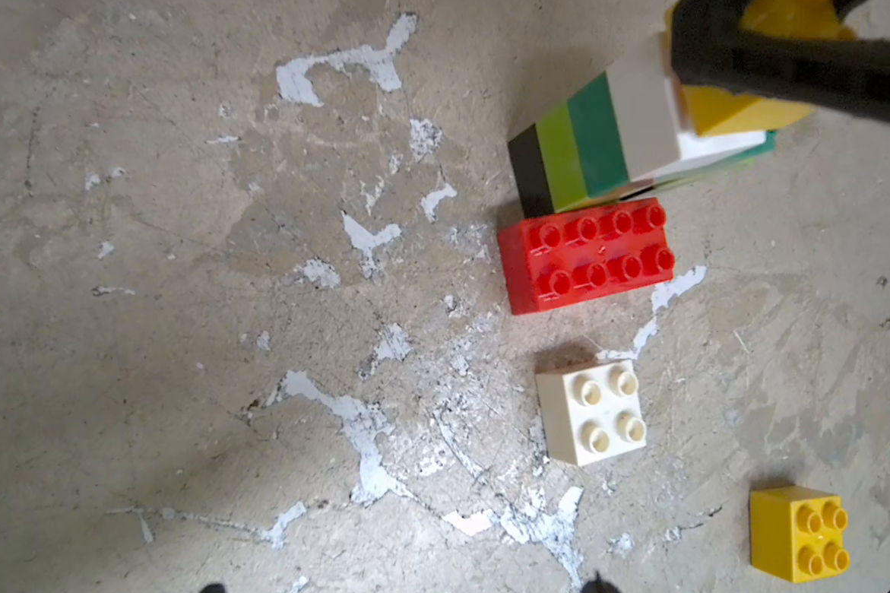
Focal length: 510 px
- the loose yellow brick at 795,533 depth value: 0.216m
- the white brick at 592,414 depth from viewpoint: 0.187m
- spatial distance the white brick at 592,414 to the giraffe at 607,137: 0.090m
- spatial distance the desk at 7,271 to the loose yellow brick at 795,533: 0.303m
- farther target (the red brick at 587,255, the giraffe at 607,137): the red brick
